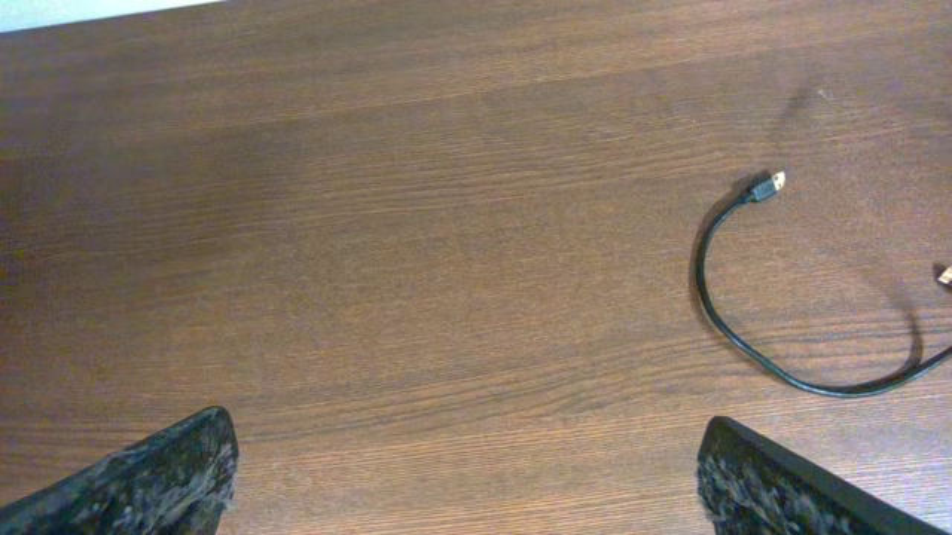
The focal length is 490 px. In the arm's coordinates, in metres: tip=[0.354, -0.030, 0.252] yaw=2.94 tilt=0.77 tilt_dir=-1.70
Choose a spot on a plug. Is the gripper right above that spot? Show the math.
Plug: pixel (766, 187)
Where the gripper would land: (501, 429)
Error right in the picture ≈ 0.208 m
Error up in the picture ≈ 0.178 m
Picture right, in the arm's axes = (cos(yaw), sin(yaw)) = (cos(2.94), sin(2.94)) = (-0.980, 0.200)
Picture up, in the arm's axes = (-sin(yaw), cos(yaw)) = (-0.200, -0.980)
Move = error right × picture right + error up × picture up = 0.208 × (-0.980, 0.200) + 0.178 × (-0.200, -0.980) = (-0.239, -0.133) m
Target = tip + move = (0.354, -0.030) + (-0.239, -0.133) = (0.115, -0.163) m
Length of the move = √((-0.239)² + (-0.133)²) = 0.274 m
Lined up (within 0.02 m)? 0.274 ≥ 0.02, so no
